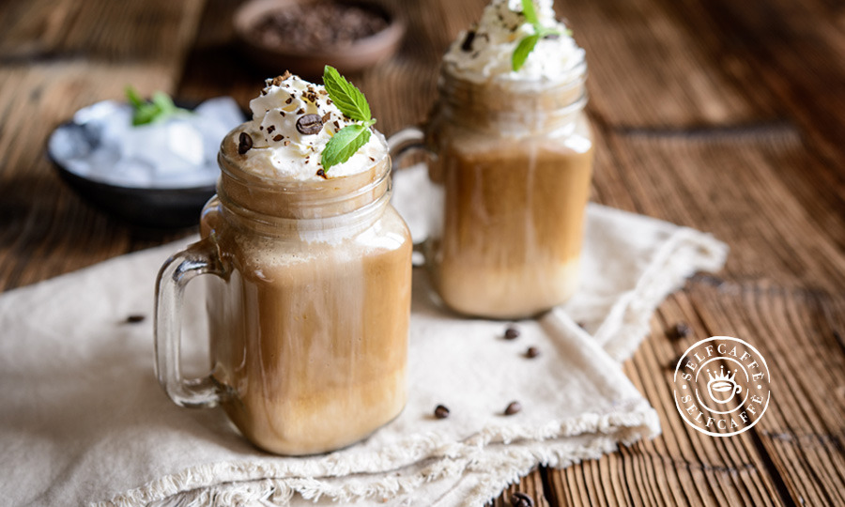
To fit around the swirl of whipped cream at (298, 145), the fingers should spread 55 mm.
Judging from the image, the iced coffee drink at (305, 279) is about 160 mm long.
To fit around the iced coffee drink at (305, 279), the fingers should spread 84 mm.
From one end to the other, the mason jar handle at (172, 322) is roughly 70 mm.
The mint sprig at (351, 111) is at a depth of 538 mm.
